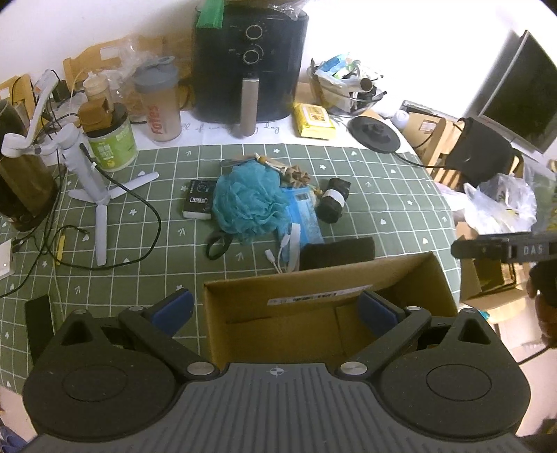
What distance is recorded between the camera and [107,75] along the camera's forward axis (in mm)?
425

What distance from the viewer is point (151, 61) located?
1.203 feet

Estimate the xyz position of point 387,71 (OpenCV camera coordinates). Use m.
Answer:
(0.438, -0.635, 0.803)

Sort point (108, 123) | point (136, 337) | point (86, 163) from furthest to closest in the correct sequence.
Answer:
1. point (108, 123)
2. point (86, 163)
3. point (136, 337)

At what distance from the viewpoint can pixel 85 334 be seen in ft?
0.232

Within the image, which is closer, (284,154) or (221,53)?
(221,53)

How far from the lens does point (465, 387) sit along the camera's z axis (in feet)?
0.139

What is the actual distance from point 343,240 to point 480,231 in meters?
0.506

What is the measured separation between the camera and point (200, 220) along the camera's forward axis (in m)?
0.442

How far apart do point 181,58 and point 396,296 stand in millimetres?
855

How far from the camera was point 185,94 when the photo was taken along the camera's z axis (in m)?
0.631

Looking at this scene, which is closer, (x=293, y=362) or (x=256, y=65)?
(x=293, y=362)

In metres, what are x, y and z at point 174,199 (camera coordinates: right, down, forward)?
(-0.189, -0.062, 0.456)

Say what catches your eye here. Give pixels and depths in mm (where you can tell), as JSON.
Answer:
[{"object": "teal bath pouf", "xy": [249, 206], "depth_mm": 353}, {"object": "open cardboard box", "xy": [324, 313], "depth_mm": 383}, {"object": "white band", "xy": [335, 196]}, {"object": "flat black cloth", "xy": [336, 253], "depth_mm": 414}, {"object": "black air fryer", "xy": [249, 59], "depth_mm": 427}, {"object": "blue packet", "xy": [301, 215], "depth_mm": 443}]

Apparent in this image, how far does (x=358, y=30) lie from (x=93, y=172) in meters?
0.901

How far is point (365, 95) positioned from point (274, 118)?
0.823 ft

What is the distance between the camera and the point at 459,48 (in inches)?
25.50

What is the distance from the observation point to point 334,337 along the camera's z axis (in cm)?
36.6
